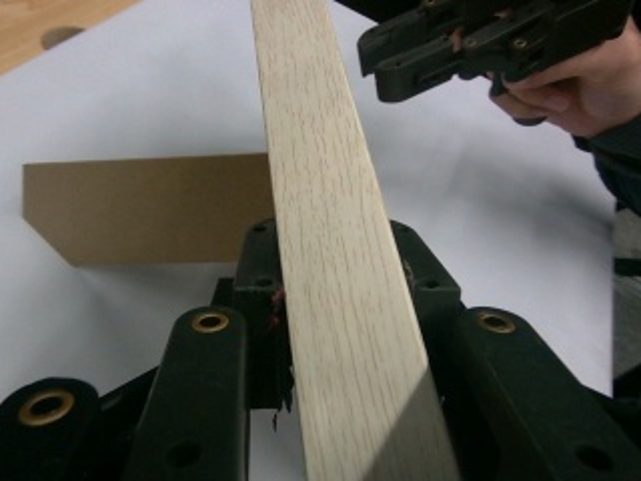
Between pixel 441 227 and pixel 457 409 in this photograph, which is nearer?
pixel 457 409

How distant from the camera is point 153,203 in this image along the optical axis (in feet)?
0.705

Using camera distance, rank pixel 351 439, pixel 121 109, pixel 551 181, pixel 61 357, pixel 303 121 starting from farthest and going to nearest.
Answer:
pixel 551 181, pixel 121 109, pixel 61 357, pixel 303 121, pixel 351 439

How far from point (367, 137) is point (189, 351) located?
35.4 cm

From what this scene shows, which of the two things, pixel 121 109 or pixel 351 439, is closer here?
pixel 351 439

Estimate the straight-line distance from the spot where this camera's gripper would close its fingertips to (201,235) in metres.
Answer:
0.129

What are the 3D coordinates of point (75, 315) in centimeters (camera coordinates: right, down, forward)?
(-13.6, 4.2, 23.1)

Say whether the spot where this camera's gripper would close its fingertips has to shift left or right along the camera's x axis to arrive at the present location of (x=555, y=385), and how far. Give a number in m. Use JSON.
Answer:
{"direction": "right", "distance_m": 0.031}

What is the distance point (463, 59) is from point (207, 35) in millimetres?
281

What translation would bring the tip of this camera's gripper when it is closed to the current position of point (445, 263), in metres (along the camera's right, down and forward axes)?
(0.094, 0.010, 0.225)

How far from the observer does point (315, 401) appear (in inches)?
2.66

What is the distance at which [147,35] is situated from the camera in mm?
383

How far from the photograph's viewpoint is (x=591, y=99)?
0.278 meters

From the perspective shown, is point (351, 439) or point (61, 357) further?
point (61, 357)

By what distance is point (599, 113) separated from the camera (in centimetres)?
28.6

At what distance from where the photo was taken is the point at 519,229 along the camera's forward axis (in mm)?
387

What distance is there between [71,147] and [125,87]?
3.06 inches

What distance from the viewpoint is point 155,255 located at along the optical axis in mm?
232

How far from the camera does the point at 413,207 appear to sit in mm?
363

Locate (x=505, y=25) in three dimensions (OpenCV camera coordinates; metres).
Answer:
(0.091, -0.106, 0.221)

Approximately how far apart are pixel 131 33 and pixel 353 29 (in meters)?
0.246

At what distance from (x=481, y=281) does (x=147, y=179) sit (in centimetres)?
25.3

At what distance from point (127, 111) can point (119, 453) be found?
1.045 feet

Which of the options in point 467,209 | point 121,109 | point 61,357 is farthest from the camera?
point 467,209

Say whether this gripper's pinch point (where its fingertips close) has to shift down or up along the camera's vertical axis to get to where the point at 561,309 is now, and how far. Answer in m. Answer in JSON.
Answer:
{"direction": "down", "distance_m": 0.046}

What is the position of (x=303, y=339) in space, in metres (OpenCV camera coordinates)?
(-0.003, 0.017, 0.073)

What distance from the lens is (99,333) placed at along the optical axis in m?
0.230
